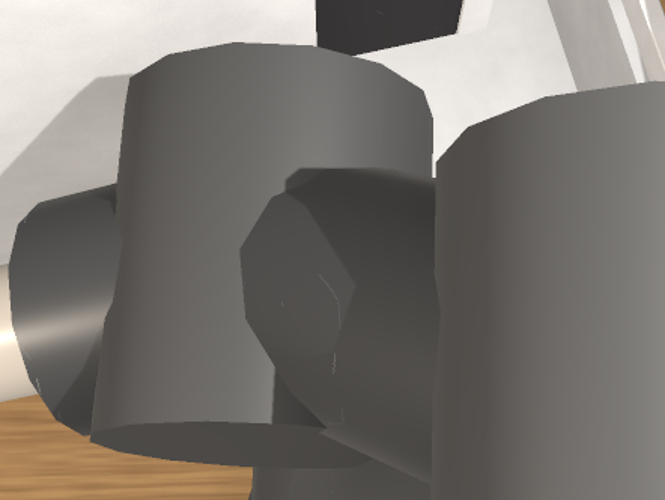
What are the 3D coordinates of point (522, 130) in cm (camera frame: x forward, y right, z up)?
(25.2, 4.1, 2.6)

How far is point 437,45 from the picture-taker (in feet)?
2.750

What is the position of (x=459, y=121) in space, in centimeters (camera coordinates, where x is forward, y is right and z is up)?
(82.1, 8.8, 8.9)

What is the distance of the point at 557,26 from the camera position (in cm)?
83.9

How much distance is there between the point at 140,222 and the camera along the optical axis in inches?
13.73

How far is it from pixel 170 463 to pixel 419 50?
13.00 inches

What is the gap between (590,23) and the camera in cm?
76.5

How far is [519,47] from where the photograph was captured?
838mm

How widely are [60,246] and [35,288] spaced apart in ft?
0.048

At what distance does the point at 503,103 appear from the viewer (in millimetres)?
825

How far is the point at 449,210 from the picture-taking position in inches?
10.77

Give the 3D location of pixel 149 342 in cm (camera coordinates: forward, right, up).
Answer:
(33.2, -5.1, -2.6)

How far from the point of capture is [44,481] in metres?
0.768

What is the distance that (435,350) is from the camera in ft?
0.892
